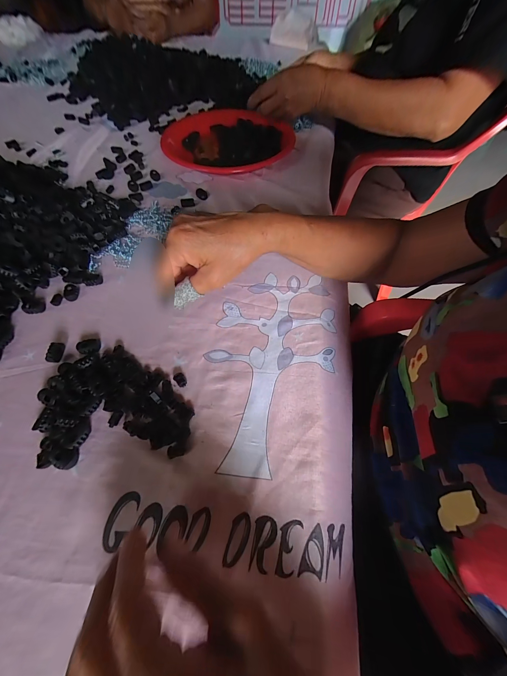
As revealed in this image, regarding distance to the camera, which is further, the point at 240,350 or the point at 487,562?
the point at 240,350

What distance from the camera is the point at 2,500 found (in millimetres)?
214

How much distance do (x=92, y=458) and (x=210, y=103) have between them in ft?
2.633

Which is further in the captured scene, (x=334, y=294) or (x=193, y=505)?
(x=334, y=294)

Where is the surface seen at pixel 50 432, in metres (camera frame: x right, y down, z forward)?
(-0.189, 0.088, 0.236)

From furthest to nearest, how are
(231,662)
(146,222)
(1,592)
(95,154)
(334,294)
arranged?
1. (95,154)
2. (146,222)
3. (334,294)
4. (1,592)
5. (231,662)

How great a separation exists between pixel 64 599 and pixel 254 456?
16.5cm

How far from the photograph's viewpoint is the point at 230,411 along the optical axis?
25.1cm

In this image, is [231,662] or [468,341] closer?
[231,662]

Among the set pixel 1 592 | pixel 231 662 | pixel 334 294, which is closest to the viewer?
pixel 231 662

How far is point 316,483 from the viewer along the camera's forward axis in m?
0.218

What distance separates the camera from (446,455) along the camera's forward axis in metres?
0.178

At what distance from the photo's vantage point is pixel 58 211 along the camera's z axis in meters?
0.354

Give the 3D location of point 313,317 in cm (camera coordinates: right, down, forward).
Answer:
(7.3, -2.5, 30.9)

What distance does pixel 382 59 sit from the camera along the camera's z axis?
1.776ft

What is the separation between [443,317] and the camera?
0.221 metres

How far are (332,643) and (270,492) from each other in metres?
0.099

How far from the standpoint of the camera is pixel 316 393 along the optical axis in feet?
0.854

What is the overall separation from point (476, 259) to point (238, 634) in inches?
13.83

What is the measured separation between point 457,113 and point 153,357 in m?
0.675

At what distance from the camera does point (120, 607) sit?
12.9 cm

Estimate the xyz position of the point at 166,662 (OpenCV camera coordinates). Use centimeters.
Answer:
(-3.9, 14.4, 11.2)

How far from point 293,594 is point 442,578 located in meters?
0.114
